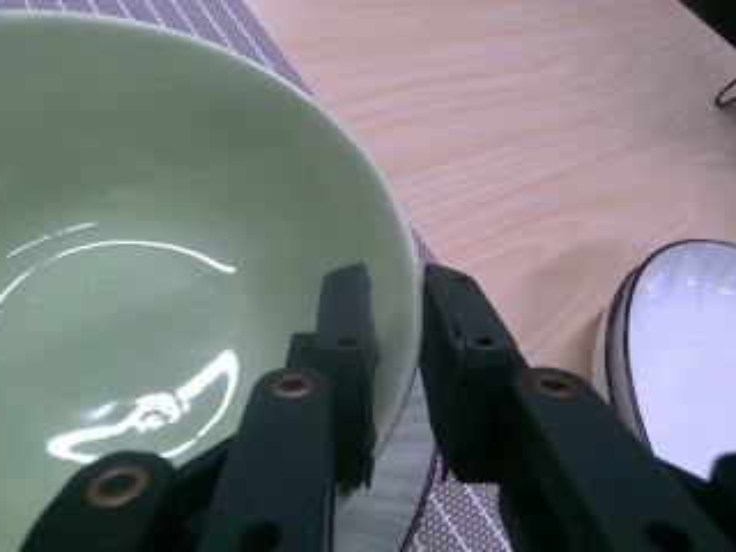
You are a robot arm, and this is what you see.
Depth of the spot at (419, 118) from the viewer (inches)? 10.4
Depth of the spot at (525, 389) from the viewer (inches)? 2.7
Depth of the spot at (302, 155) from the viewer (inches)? 4.9
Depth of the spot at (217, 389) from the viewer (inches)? 5.7
